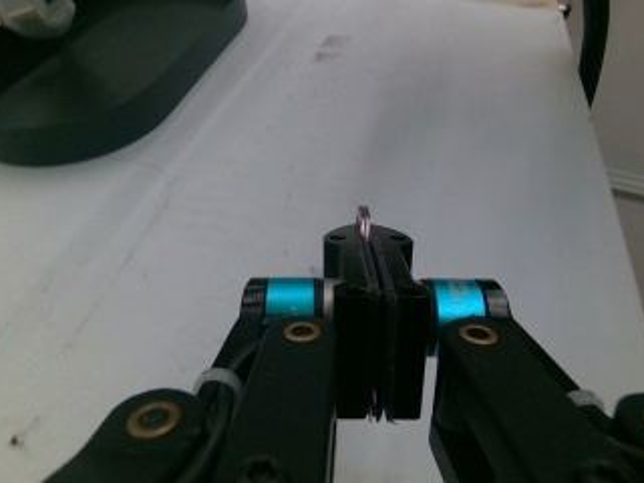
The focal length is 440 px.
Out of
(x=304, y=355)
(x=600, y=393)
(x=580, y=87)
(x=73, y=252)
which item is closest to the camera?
(x=304, y=355)

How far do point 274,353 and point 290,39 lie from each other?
38.4cm

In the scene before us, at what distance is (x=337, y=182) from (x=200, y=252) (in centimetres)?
9.4

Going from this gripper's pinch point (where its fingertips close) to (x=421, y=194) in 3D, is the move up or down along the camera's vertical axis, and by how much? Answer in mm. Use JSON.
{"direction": "up", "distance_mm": 36}

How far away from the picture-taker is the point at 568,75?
36.2 centimetres

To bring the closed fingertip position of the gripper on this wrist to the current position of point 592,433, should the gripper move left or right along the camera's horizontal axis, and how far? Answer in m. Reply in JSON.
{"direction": "right", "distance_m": 0.020}

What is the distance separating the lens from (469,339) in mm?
69

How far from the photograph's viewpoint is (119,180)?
0.271 meters

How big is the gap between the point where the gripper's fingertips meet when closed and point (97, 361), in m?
0.145

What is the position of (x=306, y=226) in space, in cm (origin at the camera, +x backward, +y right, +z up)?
(-24.8, -0.8, 0.9)

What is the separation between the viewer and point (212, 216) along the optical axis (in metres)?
0.253

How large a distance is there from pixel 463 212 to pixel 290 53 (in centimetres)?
21.7

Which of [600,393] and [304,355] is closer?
[304,355]

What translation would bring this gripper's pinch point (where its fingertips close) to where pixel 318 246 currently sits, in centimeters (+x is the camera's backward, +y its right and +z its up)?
(-12.6, -1.1, 0.5)

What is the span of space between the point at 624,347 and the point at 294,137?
223 millimetres

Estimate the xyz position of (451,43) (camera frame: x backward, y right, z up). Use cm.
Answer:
(-39.3, 11.7, 17.9)

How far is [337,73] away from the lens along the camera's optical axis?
355 mm

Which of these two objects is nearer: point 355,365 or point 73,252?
point 355,365

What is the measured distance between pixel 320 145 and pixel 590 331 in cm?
19.0

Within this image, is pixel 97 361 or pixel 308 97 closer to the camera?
pixel 97 361

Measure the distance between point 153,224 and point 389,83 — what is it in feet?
0.702

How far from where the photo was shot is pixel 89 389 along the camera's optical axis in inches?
7.38

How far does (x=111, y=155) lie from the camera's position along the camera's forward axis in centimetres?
28.6

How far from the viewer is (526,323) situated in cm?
21.0

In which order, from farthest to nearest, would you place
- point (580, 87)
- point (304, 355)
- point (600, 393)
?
point (580, 87) → point (600, 393) → point (304, 355)

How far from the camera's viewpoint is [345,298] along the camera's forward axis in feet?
0.256

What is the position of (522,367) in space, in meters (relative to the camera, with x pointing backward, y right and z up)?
(-0.061, 0.028, -0.018)
